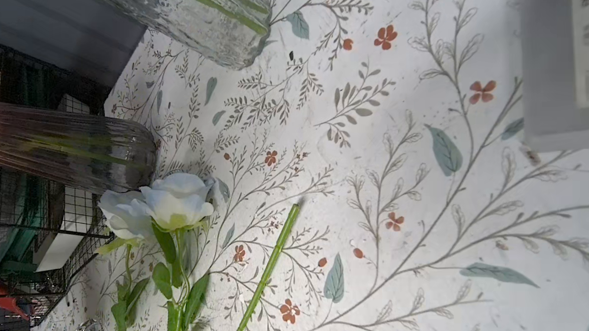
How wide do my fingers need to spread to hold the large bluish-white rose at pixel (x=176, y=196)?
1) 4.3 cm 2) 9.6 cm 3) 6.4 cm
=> 3
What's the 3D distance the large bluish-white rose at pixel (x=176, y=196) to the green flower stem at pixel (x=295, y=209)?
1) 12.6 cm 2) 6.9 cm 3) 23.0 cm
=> 1
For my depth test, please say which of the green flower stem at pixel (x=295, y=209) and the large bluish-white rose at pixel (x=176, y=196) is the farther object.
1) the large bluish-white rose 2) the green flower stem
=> 1
